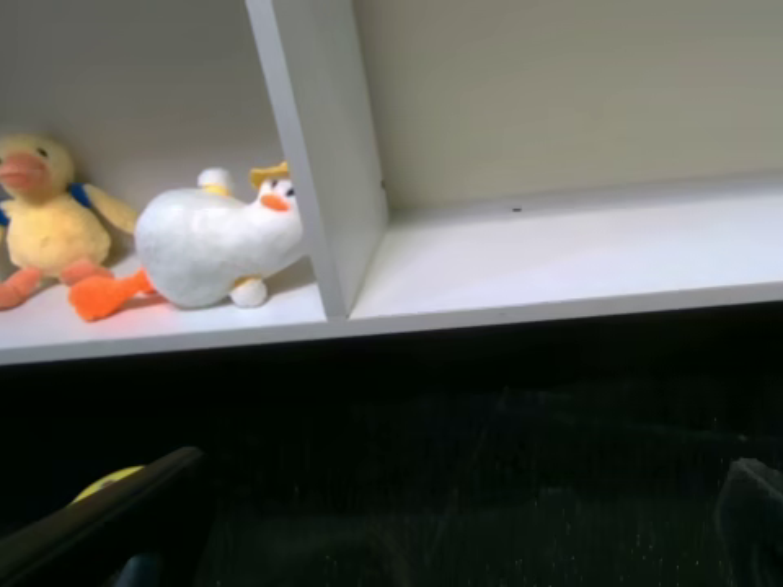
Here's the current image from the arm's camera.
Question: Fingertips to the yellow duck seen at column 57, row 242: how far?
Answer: 17.2in

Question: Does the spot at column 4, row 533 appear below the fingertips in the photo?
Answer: yes

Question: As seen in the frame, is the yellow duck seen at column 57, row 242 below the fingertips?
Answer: no

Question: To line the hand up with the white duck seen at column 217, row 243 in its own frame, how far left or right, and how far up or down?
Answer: 6.0in to the left / 1.9in down

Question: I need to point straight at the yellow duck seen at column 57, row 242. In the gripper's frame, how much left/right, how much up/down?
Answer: 12.3in to the left / 3.1in down

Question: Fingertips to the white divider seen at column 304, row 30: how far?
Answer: 10.3in

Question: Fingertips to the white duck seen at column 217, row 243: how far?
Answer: 10.7in

